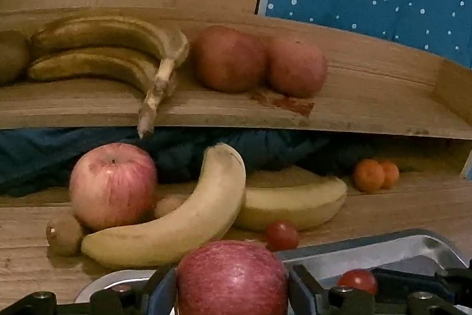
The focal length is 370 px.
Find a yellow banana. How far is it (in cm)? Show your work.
Pixel: (205, 215)
Endpoints: (110, 268), (245, 171)
Apparent span = sqrt((245 - 110)**2 + (268 - 171)**2) = 166 px
Actual span ~ 11.2 cm
Distance from the camera = focal length * actual span / apparent span = 370 * 11.2 / 166 = 25.0 cm
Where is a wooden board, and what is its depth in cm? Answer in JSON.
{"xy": [381, 85], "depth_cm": 43.0}
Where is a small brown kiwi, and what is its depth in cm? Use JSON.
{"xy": [2, 56], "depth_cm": 26.1}
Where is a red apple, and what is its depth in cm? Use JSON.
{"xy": [113, 180], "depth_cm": 22.2}
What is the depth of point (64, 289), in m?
0.20
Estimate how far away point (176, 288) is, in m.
0.13
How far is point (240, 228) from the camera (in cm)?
27.6
